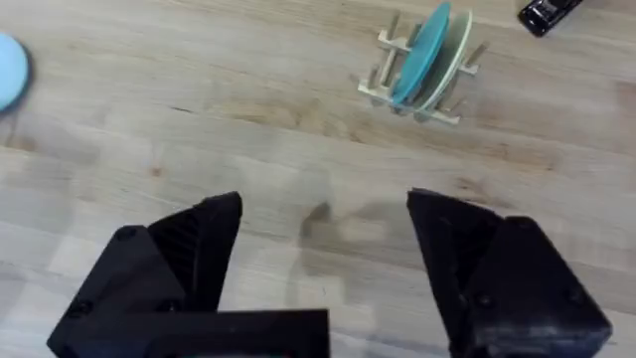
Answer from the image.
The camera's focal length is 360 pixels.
Input: What distance separates the spot at (255,262) from the camera?
Options: 0.265 m | 0.705 m | 0.432 m | 0.163 m
Output: 0.432 m
Input: How much distance separates the camera from the spot at (258,294)?
Options: 0.251 m | 1.238 m | 0.727 m | 0.427 m
Output: 0.427 m
Input: What's the range from the camera to the spot at (137,101)?
Options: 0.466 m | 0.866 m
Output: 0.466 m
Input: I'd like the distance from the camera to the spot at (78,267).
Options: 0.439 m | 0.204 m
Output: 0.439 m
Input: In the actual world, the spot at (258,294) is how far from the spot at (490,144)?
Options: 0.685 m | 1.419 m | 0.330 m
Output: 0.330 m
